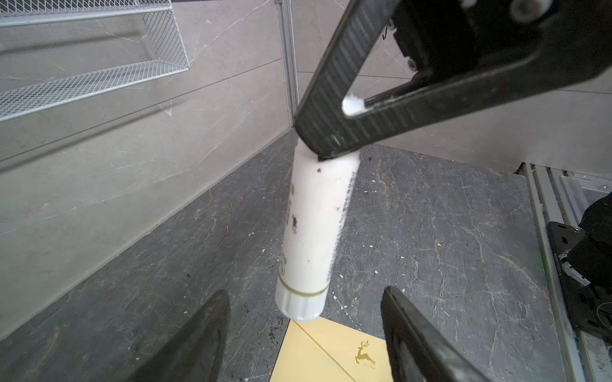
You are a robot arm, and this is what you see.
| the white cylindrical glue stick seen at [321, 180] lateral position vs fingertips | Right: 0.6 cm |
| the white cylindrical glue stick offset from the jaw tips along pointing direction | 0.5 cm |
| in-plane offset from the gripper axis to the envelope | Right: 3.6 cm; down: 24.0 cm |
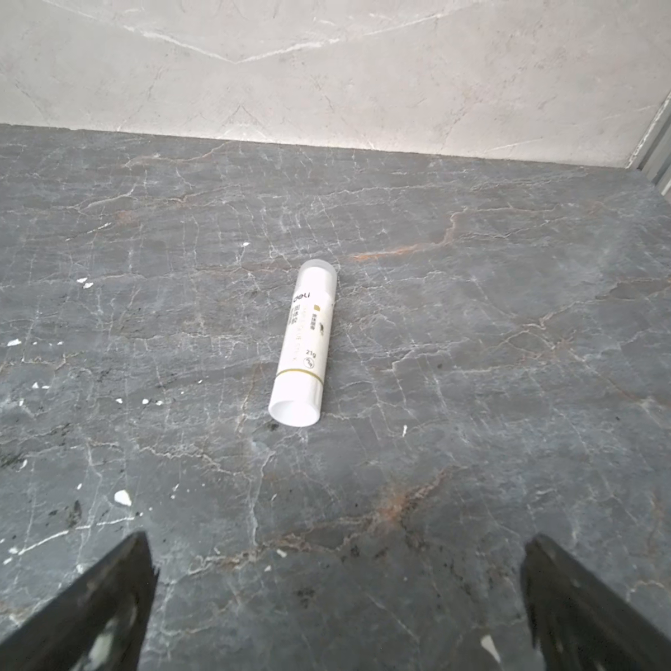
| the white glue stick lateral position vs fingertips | Left: 1.7 cm |
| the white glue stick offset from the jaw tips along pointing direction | 9.9 cm |
